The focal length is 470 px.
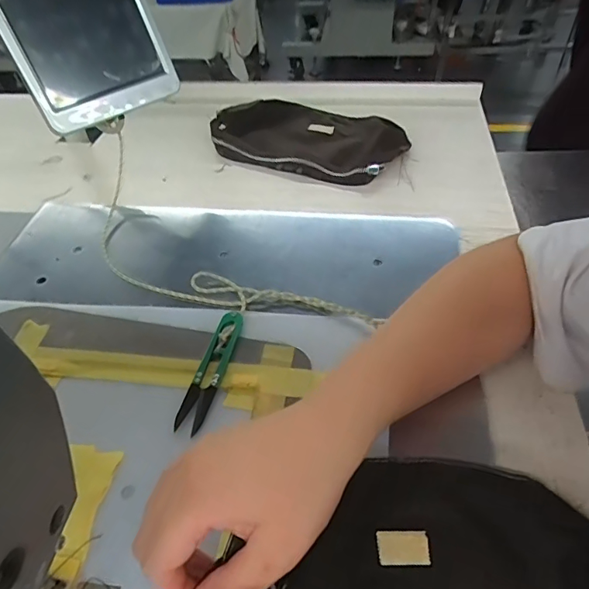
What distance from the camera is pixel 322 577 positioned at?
0.264 meters

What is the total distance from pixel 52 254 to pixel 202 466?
0.352 metres

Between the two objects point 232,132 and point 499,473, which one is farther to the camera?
point 232,132

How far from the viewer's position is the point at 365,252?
459 mm

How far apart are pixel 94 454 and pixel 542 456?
30.9cm

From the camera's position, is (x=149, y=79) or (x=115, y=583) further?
(x=149, y=79)

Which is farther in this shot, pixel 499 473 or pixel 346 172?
pixel 346 172

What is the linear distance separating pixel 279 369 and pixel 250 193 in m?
0.281

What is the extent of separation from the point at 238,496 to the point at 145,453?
0.445ft

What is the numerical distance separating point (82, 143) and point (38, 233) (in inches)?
9.68

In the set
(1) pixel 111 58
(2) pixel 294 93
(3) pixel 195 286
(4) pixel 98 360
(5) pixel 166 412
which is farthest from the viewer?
(2) pixel 294 93

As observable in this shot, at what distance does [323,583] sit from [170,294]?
0.865ft

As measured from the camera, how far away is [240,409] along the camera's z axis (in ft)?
1.143

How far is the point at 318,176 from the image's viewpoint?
0.571 m

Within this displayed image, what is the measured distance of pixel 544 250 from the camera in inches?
12.39

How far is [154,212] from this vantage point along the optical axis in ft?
1.628

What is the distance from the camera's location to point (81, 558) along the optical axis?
0.928 ft

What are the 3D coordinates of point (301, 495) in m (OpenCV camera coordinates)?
(0.004, 0.097, 0.228)

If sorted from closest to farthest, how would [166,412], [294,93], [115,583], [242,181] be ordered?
1. [115,583]
2. [166,412]
3. [242,181]
4. [294,93]

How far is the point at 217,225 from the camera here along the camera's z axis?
479mm

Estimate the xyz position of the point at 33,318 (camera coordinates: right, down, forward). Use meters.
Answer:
(-0.231, 0.021, 0.421)

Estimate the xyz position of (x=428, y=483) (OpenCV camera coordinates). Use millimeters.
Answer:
(82, 117, 293)

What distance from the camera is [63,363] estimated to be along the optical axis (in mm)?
386
